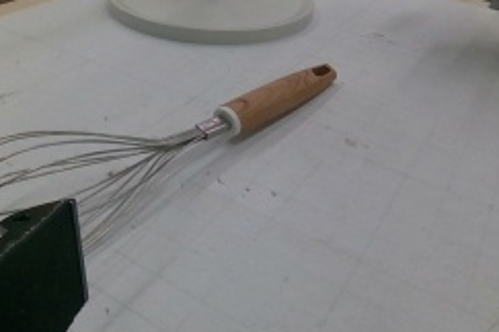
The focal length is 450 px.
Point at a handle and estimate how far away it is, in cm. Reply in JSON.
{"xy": [257, 107], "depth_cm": 27.2}
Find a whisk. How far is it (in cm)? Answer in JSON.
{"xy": [15, 158], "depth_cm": 24.7}
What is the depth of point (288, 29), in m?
0.409
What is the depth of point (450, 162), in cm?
27.6
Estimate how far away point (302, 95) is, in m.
0.306
